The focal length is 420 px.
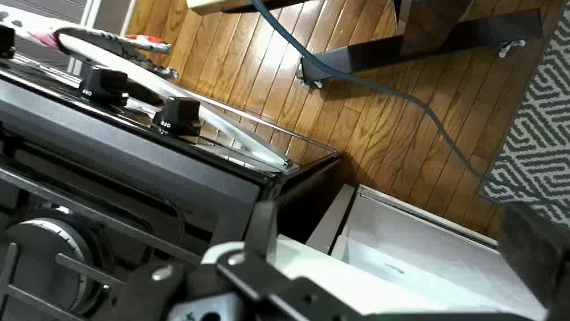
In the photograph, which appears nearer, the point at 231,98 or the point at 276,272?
the point at 276,272

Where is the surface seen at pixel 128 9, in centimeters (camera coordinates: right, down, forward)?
(-51.4, -49.7, 142.2)

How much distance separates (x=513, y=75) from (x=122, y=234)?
1.128 meters

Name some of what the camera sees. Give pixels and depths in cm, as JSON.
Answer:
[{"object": "black stove", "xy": [131, 154], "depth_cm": 36.3}]

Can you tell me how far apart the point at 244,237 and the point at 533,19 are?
3.570ft

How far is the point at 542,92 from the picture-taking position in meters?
1.123

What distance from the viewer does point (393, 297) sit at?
0.367m

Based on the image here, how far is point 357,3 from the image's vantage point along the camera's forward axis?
1224 millimetres

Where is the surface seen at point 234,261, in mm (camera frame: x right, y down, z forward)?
(-14, 28, 114)

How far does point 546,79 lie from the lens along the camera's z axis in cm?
111.8

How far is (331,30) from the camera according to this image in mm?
1247

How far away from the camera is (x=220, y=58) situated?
4.416 ft

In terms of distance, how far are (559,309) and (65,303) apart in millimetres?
429

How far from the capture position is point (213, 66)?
1.353m

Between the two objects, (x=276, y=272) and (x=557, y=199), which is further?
(x=557, y=199)

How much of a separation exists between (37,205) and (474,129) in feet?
3.592

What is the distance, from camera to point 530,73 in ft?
3.696

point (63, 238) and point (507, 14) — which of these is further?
point (507, 14)
